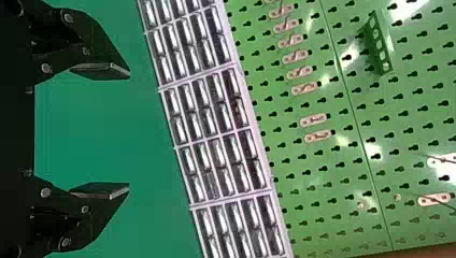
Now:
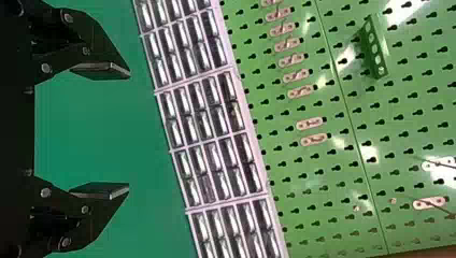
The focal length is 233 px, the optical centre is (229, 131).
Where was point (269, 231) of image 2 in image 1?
[273, 227]
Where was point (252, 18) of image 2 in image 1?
[255, 15]
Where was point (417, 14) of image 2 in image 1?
[422, 9]
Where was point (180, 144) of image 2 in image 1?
[184, 141]
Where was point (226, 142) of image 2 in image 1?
[230, 138]
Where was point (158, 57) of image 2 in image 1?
[162, 54]
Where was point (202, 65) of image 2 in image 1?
[206, 62]
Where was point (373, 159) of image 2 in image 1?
[377, 156]
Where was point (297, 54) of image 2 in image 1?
[301, 50]
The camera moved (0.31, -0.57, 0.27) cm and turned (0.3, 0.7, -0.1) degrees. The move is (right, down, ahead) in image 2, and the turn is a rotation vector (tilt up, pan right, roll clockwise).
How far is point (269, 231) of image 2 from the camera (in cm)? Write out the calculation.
Match in image 1: (273, 227)
Lens distortion: small
With the camera's turn undone = (273, 227) rotated by (-0.3, -0.7, 0.1) degrees = (270, 228)
Disparity in y = 228 - 231 = -3 px, too small to triangulate
Depth by eye ≈ 57.1 cm
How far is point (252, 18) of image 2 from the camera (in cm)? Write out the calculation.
Match in image 1: (255, 15)
Lens distortion: small
With the camera's turn undone = (255, 15) rotated by (-0.3, -0.7, 0.1) degrees = (252, 17)
Disparity in y = 17 - 18 = -1 px, too small to triangulate
Depth by eye ≈ 72.1 cm
